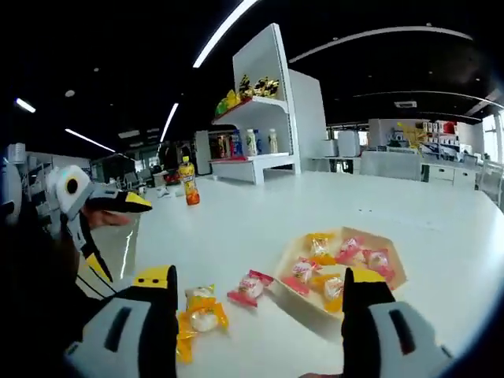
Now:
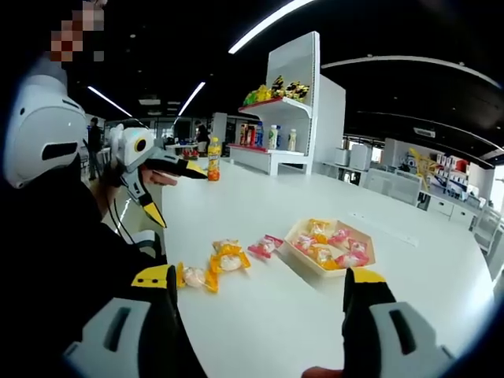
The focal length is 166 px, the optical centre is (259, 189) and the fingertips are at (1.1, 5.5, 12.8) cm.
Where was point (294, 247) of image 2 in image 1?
[288, 287]
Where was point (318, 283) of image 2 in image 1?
[327, 330]
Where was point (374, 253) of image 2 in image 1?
[401, 264]
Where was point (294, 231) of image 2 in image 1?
[288, 257]
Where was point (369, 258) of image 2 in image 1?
[396, 272]
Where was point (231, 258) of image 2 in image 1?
[203, 315]
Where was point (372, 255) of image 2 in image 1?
[399, 268]
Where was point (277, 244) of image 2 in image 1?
[266, 283]
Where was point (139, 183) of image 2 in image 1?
[81, 230]
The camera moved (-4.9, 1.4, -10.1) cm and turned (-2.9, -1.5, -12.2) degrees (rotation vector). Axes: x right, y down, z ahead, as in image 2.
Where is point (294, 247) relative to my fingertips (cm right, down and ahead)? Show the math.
In image 1: (288, 287)
Lens distortion: too large to triangulate
Estimated depth ≈ 28.9 cm
Right of the camera ≈ 6.6 cm
Down from the camera ≈ 10.7 cm
From the fingertips = (right, down, depth) − fingertips = (6.6, 10.7, 28.9) − (1.1, 5.5, 12.8) = (5.5, 5.2, 16.1) cm
Between the fingers? no
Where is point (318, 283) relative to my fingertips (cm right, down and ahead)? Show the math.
In image 1: (327, 330)
Lens distortion: too large to triangulate
Estimated depth ≈ 23.8 cm
Right of the camera ≈ 10.1 cm
Down from the camera ≈ 16.1 cm
From the fingertips = (right, down, depth) − fingertips = (10.1, 16.1, 23.8) − (1.1, 5.5, 12.8) = (9.0, 10.6, 11.0) cm
Between the fingers? no
